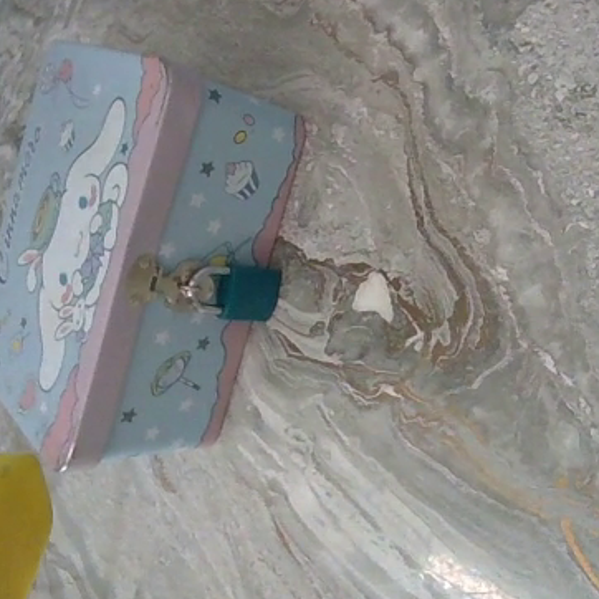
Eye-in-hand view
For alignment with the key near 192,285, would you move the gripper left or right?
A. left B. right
A. left
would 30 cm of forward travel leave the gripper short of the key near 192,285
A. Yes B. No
B. No
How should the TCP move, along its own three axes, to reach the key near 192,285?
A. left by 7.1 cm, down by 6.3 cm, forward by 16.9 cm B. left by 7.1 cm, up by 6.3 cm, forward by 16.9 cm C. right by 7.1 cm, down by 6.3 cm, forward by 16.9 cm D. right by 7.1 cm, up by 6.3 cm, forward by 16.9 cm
A. left by 7.1 cm, down by 6.3 cm, forward by 16.9 cm
